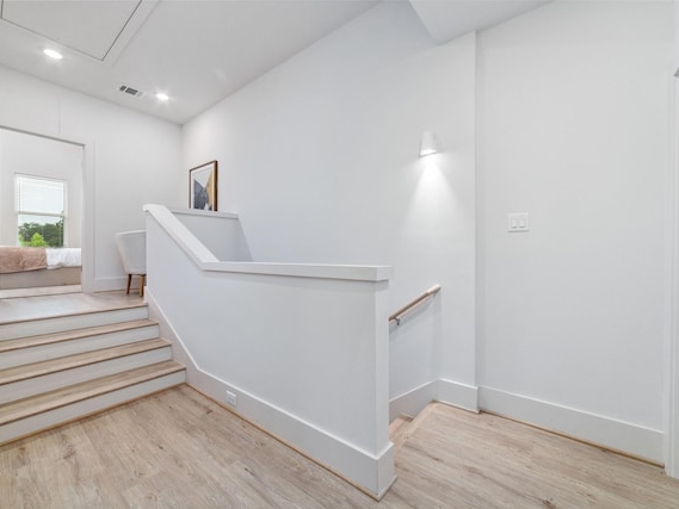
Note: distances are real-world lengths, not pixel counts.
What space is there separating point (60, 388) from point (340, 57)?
348cm

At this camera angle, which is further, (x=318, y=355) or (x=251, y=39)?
(x=251, y=39)

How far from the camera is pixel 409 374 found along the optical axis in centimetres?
255

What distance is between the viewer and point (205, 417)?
2.10 metres

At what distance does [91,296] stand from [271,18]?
12.0 feet

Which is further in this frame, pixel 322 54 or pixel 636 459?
pixel 322 54

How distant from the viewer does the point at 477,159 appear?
222 centimetres

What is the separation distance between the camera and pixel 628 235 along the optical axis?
1793mm

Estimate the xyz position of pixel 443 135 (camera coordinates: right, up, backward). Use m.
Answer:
(0.74, 0.85, -2.32)

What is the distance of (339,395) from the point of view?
1.60 metres

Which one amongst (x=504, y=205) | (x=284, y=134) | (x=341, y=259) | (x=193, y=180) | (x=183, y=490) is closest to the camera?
(x=183, y=490)

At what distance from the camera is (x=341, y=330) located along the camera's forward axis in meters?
1.57

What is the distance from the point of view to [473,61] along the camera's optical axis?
2204 millimetres

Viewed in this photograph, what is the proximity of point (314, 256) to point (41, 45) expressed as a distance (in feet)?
11.4

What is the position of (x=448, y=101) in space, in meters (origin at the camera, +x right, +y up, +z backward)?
(0.77, 1.08, -2.30)

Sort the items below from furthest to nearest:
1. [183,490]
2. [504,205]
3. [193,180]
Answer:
1. [193,180]
2. [504,205]
3. [183,490]

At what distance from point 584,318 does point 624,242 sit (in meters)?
0.47

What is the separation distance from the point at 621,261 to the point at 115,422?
318 cm

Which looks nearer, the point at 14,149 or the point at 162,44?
the point at 162,44

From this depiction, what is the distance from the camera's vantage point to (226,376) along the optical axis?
89.1 inches

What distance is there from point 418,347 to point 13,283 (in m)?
5.88

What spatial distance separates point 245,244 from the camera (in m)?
4.04

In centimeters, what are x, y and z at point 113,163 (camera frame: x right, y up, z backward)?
(-315, 126, -439)
